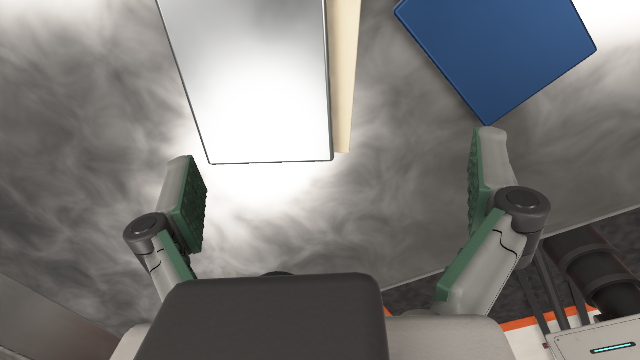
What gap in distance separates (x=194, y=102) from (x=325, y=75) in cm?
11.5

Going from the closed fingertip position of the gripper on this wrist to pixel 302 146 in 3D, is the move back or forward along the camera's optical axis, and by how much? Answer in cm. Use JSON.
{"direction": "forward", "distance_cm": 12.2}

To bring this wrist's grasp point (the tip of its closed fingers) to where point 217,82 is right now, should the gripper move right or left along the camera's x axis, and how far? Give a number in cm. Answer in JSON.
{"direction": "left", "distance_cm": 8.8}

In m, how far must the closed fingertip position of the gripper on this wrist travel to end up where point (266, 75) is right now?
0.123

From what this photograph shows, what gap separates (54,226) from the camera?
382mm

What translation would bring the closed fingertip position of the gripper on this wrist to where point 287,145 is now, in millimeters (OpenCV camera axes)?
(-34, -22, 122)

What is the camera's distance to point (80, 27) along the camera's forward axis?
0.245 metres

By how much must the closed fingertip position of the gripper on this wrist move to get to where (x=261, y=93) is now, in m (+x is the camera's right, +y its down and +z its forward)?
(-0.053, -0.062, 0.095)

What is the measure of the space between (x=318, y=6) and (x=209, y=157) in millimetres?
165

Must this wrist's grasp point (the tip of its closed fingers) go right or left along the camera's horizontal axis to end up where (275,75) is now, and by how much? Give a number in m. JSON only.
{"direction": "left", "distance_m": 0.040}

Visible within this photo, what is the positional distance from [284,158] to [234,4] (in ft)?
0.425

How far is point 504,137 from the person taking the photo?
0.132m

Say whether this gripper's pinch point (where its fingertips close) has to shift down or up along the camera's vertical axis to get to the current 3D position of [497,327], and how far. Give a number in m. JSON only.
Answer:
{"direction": "down", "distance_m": 0.036}

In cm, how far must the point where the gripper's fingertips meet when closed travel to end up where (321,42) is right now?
11.7

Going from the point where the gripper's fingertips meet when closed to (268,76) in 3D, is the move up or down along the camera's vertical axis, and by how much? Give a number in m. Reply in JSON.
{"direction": "up", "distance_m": 0.073}

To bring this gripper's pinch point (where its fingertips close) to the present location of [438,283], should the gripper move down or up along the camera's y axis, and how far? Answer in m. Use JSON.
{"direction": "down", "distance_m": 0.036}

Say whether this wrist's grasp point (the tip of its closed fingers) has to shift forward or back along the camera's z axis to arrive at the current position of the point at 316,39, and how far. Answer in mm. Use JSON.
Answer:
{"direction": "forward", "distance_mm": 69}

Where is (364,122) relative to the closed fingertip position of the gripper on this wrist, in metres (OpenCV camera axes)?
(0.037, -0.043, 0.122)

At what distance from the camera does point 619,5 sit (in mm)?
219

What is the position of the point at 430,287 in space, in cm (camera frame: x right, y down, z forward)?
(63.1, 61.4, 173.7)
